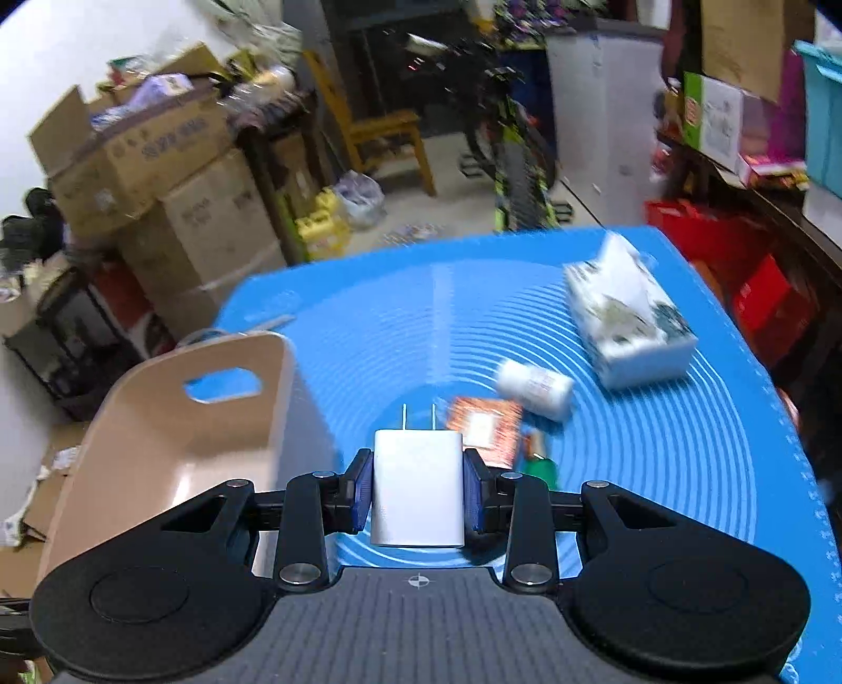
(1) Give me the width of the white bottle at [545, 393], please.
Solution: about 3.5 cm
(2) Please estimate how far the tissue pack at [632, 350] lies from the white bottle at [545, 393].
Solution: about 8.3 cm
